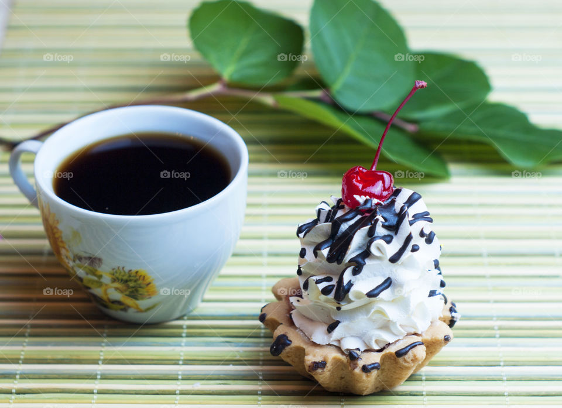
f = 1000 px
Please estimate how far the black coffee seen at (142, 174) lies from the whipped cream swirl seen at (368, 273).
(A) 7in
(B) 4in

B

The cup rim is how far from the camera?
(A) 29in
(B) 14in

B

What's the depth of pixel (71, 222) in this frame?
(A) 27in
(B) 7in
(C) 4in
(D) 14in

D

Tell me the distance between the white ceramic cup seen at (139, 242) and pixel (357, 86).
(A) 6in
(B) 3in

A

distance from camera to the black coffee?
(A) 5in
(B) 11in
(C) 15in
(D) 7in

C

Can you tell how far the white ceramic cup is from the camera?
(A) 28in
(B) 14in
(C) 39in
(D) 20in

B

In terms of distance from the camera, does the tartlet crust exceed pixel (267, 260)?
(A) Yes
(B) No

B

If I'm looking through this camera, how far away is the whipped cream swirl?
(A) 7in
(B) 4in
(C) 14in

C

